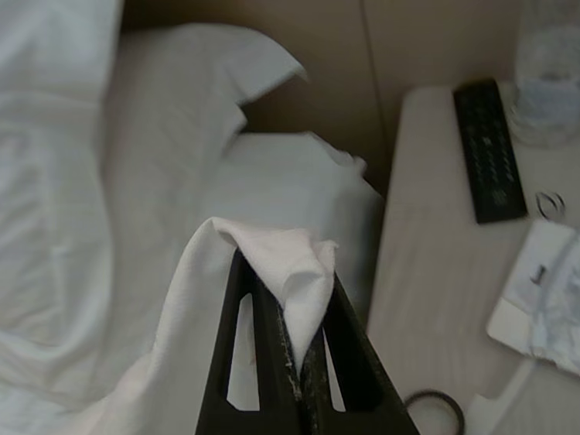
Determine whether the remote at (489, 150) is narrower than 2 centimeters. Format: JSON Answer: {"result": false}
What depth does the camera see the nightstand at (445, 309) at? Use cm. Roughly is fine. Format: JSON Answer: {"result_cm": 49}
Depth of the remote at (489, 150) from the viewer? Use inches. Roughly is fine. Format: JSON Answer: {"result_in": 21}
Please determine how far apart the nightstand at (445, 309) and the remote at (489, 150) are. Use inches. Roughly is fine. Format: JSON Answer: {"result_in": 8}
